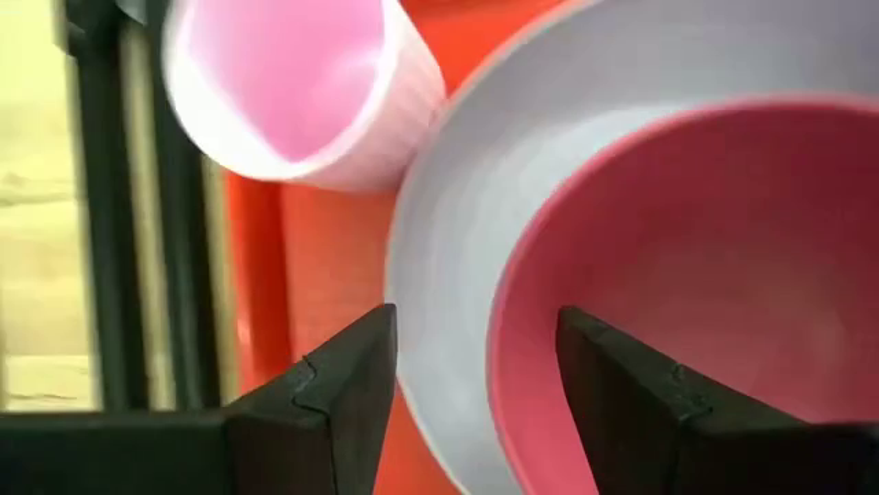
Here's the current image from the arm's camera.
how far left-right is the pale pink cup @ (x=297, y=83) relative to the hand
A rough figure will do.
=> Left by 8 cm
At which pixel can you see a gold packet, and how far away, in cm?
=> No gold packet in view
